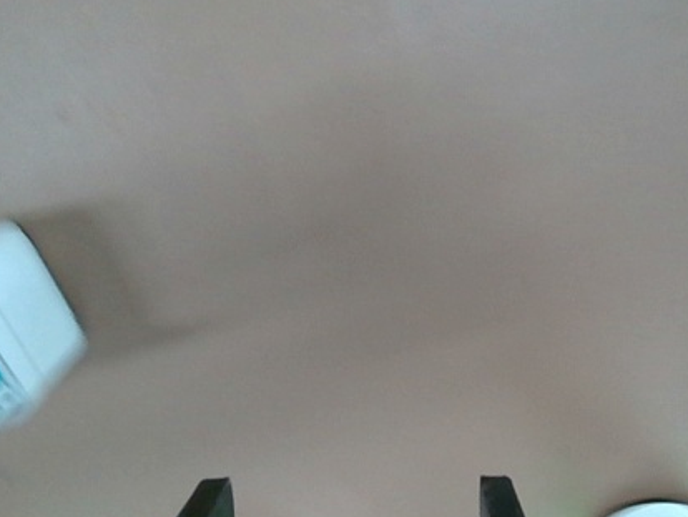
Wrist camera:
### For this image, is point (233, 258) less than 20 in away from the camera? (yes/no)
No.

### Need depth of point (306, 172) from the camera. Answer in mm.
586 mm.

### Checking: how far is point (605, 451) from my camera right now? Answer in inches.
26 in.

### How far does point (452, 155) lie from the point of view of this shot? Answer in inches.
22 in.

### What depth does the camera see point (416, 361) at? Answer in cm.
64 cm.

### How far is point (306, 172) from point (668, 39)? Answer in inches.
13 in.

